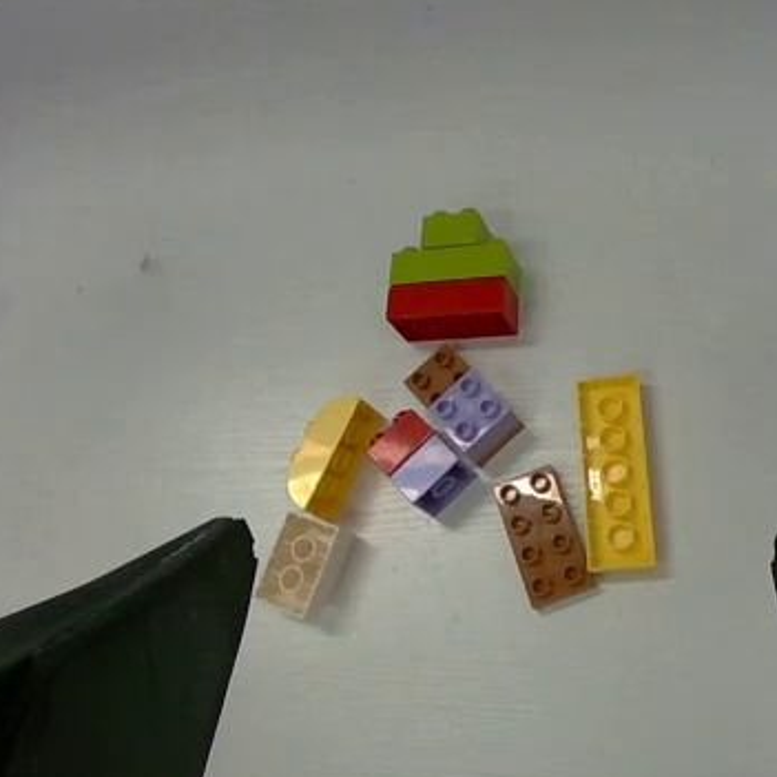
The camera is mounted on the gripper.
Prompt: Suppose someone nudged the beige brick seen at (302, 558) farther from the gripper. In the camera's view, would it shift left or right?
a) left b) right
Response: a)

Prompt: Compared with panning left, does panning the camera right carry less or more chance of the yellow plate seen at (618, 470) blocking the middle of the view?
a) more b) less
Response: a)

